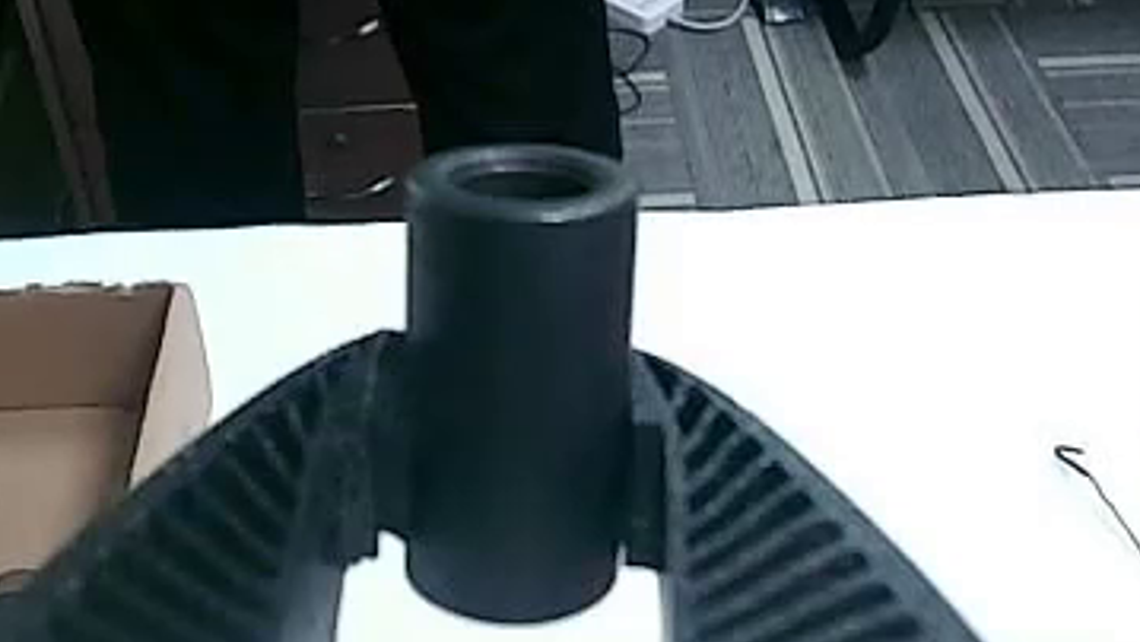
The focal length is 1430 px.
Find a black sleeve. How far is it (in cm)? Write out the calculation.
Location: (519, 332)
Edge pixels: (503, 621), (526, 148)
Apparent size = √((526 - 503)² + (621 - 148)²) = 474 px
Actual size ≈ 4.7 cm
Distance = focal length · actual size / apparent size = 1430 · 4.7 / 474 = 14.2 cm
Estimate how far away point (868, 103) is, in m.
1.600
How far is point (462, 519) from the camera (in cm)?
13.9
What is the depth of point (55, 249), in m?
0.499
